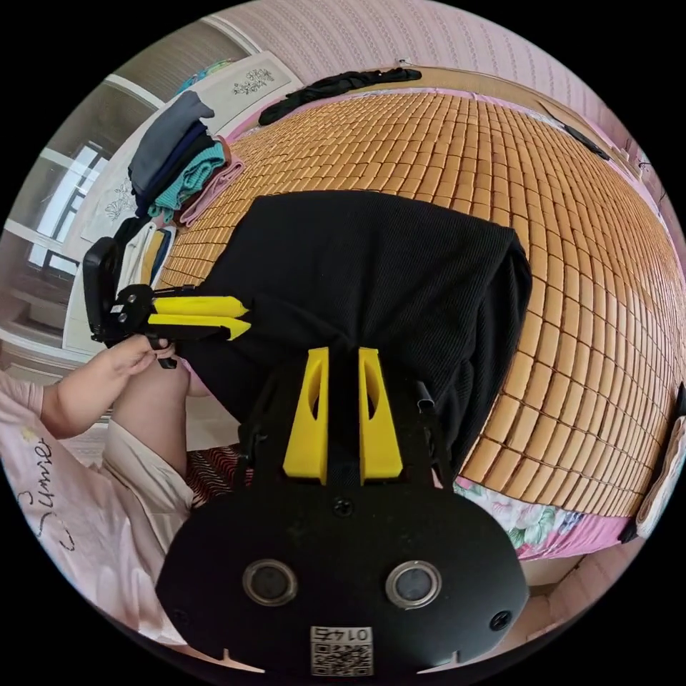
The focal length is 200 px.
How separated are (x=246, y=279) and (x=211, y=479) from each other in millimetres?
434

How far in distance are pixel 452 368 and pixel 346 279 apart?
0.363ft

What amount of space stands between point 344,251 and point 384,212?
0.054m

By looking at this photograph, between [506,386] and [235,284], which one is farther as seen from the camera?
[235,284]

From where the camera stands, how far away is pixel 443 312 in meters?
0.129

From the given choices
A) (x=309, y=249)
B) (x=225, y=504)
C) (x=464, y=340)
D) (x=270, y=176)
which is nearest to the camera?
(x=225, y=504)

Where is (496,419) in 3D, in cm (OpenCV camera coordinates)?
(12.6, 5.6, 12.8)

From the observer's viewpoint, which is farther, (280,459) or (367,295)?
(367,295)

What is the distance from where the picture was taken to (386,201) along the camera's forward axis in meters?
0.159

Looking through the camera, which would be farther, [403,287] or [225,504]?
[403,287]

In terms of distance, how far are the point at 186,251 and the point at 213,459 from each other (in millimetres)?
534

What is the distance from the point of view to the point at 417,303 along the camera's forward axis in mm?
139

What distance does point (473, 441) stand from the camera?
0.124 m

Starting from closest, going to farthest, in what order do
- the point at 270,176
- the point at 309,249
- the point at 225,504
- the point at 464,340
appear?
the point at 225,504 → the point at 464,340 → the point at 309,249 → the point at 270,176

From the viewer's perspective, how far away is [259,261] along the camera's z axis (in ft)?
0.727

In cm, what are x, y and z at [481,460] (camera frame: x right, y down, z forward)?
(11.6, 9.1, 12.6)

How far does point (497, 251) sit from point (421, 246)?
0.206 feet

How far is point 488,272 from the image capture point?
0.119 meters

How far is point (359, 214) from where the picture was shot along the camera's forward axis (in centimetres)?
17.0

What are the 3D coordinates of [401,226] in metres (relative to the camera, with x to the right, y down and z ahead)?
(0.053, -0.107, 0.151)

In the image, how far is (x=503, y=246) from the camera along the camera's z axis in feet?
0.380

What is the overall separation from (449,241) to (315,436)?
0.546ft

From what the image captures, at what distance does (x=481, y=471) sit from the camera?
124 mm
